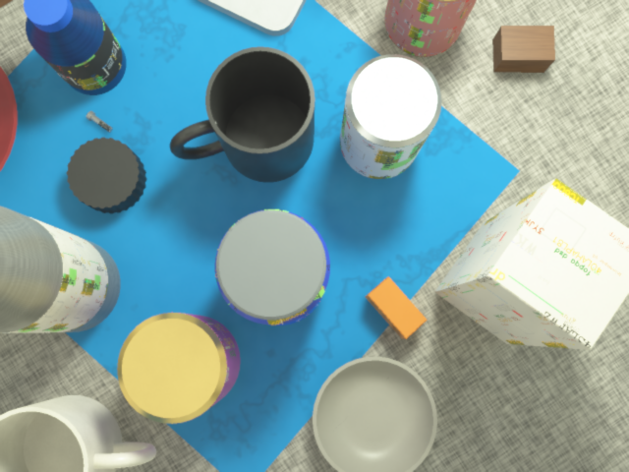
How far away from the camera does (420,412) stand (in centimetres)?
62.0

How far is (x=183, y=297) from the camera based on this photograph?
64.1 centimetres

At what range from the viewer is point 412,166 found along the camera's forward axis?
0.655 meters

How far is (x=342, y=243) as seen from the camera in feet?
2.122

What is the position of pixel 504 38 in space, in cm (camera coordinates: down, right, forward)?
(-16.0, 15.4, 63.8)

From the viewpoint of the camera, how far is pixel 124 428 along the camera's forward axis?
24.80 inches

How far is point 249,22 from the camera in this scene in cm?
66.1

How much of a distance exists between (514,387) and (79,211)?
1.260ft

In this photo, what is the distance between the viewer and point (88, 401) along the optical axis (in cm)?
61.6

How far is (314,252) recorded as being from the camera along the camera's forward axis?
1.684 ft

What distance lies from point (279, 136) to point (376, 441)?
26.0 centimetres

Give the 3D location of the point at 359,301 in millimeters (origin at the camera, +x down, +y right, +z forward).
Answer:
(53, 37, 641)

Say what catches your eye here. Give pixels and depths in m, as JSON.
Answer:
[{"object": "block", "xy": [523, 48], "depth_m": 0.637}, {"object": "jar", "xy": [272, 267], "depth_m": 0.512}]

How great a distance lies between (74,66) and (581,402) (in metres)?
0.477

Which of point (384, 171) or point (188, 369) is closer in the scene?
point (188, 369)

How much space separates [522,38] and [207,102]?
10.54 inches

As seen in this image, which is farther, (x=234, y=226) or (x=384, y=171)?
(x=384, y=171)

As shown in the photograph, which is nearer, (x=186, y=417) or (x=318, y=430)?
(x=186, y=417)
